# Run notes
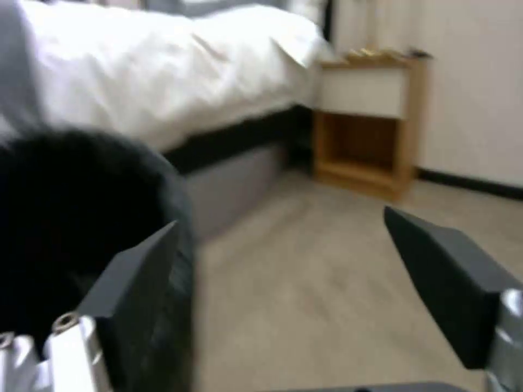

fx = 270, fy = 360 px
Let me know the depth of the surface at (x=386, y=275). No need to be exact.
Depth: 30 in.
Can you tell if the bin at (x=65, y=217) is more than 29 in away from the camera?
no
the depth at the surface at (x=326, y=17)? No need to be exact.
I'd estimate 56 in.
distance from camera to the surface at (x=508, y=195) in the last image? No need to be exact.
44 in.
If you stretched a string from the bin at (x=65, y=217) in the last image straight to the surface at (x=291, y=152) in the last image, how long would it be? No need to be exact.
That's roughly 52 in.
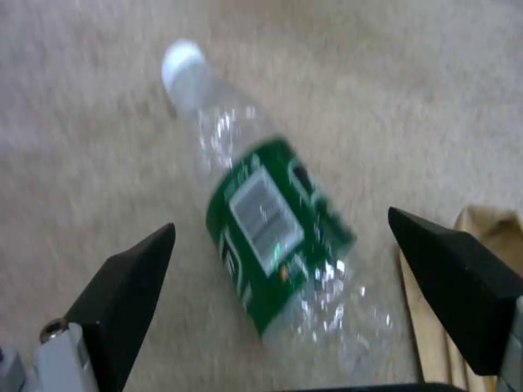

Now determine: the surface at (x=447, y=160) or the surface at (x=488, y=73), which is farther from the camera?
The surface at (x=488, y=73) is the more distant one.
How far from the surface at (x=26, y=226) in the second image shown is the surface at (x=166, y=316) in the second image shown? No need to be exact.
Approximately 3 in.
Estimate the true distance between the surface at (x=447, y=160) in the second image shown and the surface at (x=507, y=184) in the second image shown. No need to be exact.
About 3 in, straight-line.
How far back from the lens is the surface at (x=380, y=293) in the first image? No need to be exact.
The camera is 28 in from the surface at (x=380, y=293) in the first image.
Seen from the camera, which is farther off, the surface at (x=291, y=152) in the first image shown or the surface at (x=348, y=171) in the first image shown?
The surface at (x=291, y=152) in the first image shown is further.
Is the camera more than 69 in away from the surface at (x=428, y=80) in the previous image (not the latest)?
no
